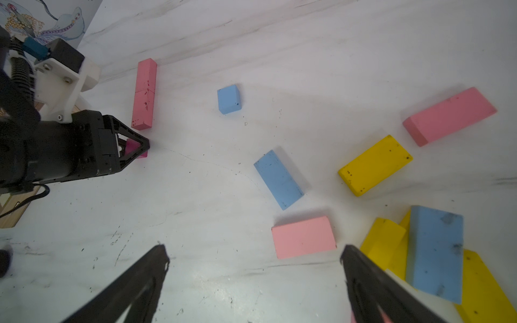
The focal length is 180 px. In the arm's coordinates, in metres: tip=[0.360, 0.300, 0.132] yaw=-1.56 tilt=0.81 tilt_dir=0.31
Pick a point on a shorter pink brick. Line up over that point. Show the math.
Shorter pink brick: at (303, 237)
Where the gripper would land: (281, 236)
Offset right in the picture ~ 0.022 m
Offset up in the picture ~ 0.001 m
Picture right, in the arm's axes = (cos(yaw), sin(yaw)) = (cos(-1.56), sin(-1.56)) = (0.011, -1.000)
Picture up, in the arm's axes = (-sin(yaw), cos(yaw)) = (1.000, 0.011)
Move = offset right * picture right + offset up * picture up = 0.022 * (0.011, -1.000) + 0.001 * (1.000, 0.011) = (0.001, -0.022) m
Target = tip + move = (0.360, 0.300) + (0.001, -0.022) = (0.361, 0.278) m
Distance to move = sqrt(0.001**2 + (-0.022)**2) = 0.022 m
Lined up to begin with (within 0.02 m)? 0.022 >= 0.02, so no
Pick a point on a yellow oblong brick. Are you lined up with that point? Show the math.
Yellow oblong brick: at (374, 165)
Where the gripper would land: (281, 236)
Offset right in the picture ~ 0.096 m
Offset up in the picture ~ 0.066 m
Picture right, in the arm's axes = (cos(yaw), sin(yaw)) = (cos(-1.56), sin(-1.56)) = (0.011, -1.000)
Picture up, in the arm's axes = (-sin(yaw), cos(yaw)) = (1.000, 0.011)
Move = offset right * picture right + offset up * picture up = 0.096 * (0.011, -1.000) + 0.066 * (1.000, 0.011) = (0.067, -0.095) m
Target = tip + move = (0.360, 0.300) + (0.067, -0.095) = (0.427, 0.205) m
Distance to move = sqrt(0.067**2 + (-0.095)**2) = 0.116 m
Lined up (within 0.02 m)? 0.116 >= 0.02, so no
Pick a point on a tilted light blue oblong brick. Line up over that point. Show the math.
Tilted light blue oblong brick: at (435, 251)
Where the gripper would land: (281, 236)
Offset right in the picture ~ 0.122 m
Offset up in the picture ~ -0.003 m
Picture right, in the arm's axes = (cos(yaw), sin(yaw)) = (cos(-1.56), sin(-1.56)) = (0.011, -1.000)
Picture up, in the arm's axes = (-sin(yaw), cos(yaw)) = (1.000, 0.011)
Move = offset right * picture right + offset up * picture up = 0.122 * (0.011, -1.000) + (-0.003) * (1.000, 0.011) = (-0.002, -0.122) m
Target = tip + move = (0.360, 0.300) + (-0.002, -0.122) = (0.358, 0.178) m
Distance to move = sqrt((-0.002)**2 + (-0.122)**2) = 0.122 m
Lined up to begin with (within 0.02 m)? 0.122 >= 0.02, so no
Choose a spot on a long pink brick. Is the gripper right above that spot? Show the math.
Long pink brick: at (448, 116)
Where the gripper would land: (281, 236)
Offset right in the picture ~ 0.164 m
Offset up in the picture ~ 0.107 m
Picture right, in the arm's axes = (cos(yaw), sin(yaw)) = (cos(-1.56), sin(-1.56)) = (0.011, -1.000)
Picture up, in the arm's axes = (-sin(yaw), cos(yaw)) = (1.000, 0.011)
Move = offset right * picture right + offset up * picture up = 0.164 * (0.011, -1.000) + 0.107 * (1.000, 0.011) = (0.109, -0.163) m
Target = tip + move = (0.360, 0.300) + (0.109, -0.163) = (0.469, 0.137) m
Distance to move = sqrt(0.109**2 + (-0.163)**2) = 0.196 m
Lined up (within 0.02 m)? 0.196 >= 0.02, so no
